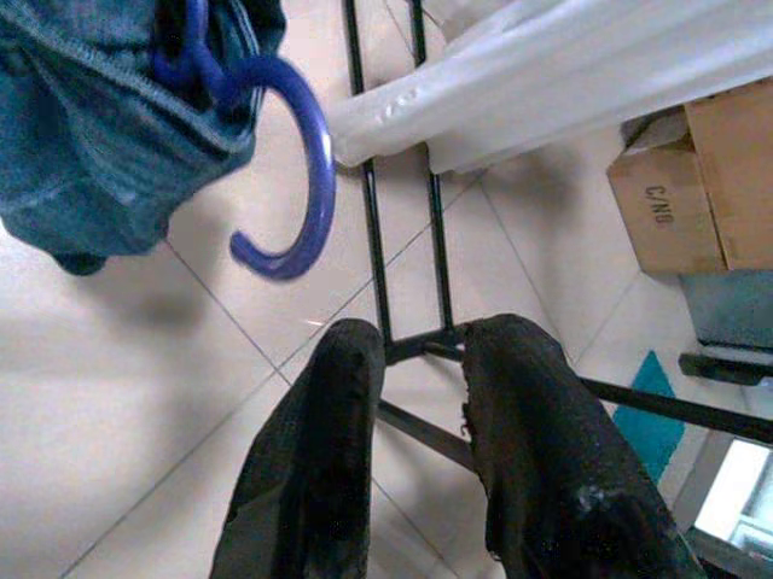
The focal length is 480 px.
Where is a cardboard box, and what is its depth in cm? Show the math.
Position in the image: (656, 180)
Endpoints: (623, 215), (703, 190)
Span in the image = √((703 - 623)² + (215 - 190)²) = 84 px
Actual span ≈ 19.6 cm
Distance = focal length · actual span / span in the image = 480 · 19.6 / 84 = 112.0 cm
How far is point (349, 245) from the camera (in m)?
0.790
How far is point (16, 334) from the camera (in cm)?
57.2
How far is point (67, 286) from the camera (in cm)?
59.6
